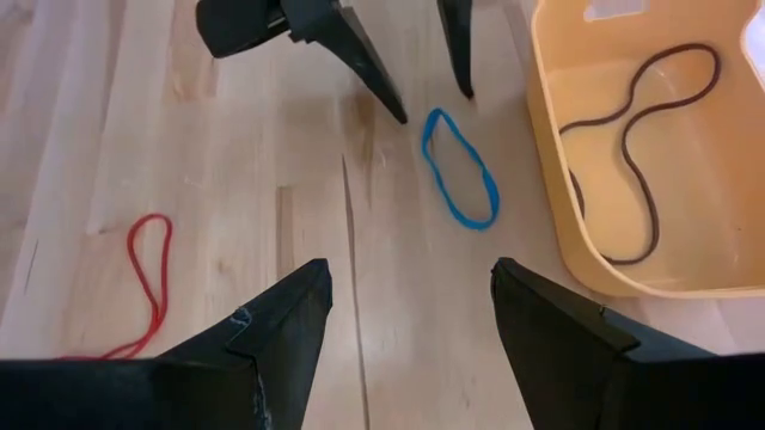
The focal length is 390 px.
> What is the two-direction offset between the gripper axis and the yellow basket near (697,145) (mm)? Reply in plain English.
Move the gripper 157 mm to the right and 17 mm up.
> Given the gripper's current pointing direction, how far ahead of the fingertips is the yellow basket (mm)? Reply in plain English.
Close to 108 mm.
